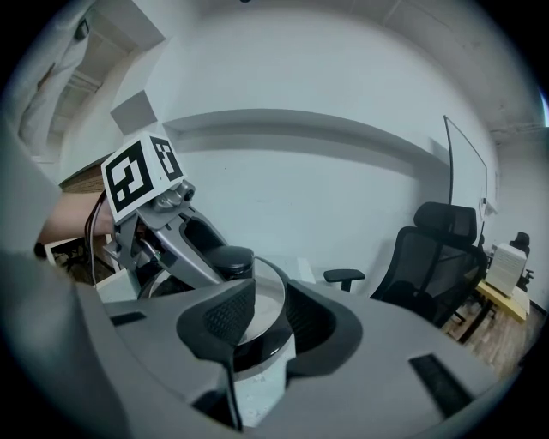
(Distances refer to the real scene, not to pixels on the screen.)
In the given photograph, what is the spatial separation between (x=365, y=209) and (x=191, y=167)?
1101mm

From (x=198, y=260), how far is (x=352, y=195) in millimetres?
801

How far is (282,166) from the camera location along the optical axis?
677mm

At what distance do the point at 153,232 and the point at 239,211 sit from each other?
2.094ft

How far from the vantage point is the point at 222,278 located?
0.430 ft

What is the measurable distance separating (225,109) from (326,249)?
934 millimetres

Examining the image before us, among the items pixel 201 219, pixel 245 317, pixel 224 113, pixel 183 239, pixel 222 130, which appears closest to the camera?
pixel 245 317

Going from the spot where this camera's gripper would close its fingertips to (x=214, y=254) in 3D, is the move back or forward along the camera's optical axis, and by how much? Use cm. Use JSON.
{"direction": "forward", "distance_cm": 5.2}

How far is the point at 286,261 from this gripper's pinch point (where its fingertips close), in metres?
0.551

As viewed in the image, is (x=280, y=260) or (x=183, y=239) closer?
(x=183, y=239)

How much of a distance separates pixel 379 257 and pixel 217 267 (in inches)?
41.18

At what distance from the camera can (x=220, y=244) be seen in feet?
0.628

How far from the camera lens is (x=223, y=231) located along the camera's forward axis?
748 millimetres

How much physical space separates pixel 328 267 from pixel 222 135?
1036 mm

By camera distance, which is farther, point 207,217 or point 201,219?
point 207,217

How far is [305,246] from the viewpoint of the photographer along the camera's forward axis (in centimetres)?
74.7

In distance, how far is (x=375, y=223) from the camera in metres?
0.710

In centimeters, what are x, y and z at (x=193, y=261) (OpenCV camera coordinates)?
(-8.0, 4.5, 11.2)

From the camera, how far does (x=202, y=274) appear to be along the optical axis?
114 millimetres

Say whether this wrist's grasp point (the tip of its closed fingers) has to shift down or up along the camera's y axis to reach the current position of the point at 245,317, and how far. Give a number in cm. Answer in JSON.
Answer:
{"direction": "down", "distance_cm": 3.2}

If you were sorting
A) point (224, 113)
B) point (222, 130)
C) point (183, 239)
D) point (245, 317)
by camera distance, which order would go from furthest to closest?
point (222, 130)
point (224, 113)
point (183, 239)
point (245, 317)

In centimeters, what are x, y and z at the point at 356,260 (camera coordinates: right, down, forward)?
(55.0, 29.3, 75.5)

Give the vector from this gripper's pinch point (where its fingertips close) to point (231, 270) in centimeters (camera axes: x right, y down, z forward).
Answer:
(-4.2, 0.9, 3.1)

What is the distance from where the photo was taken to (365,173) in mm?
664

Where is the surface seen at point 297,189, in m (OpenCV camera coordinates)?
(0.128, -0.150, 0.695)

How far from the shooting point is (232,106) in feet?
1.577

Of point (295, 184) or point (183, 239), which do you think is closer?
point (183, 239)
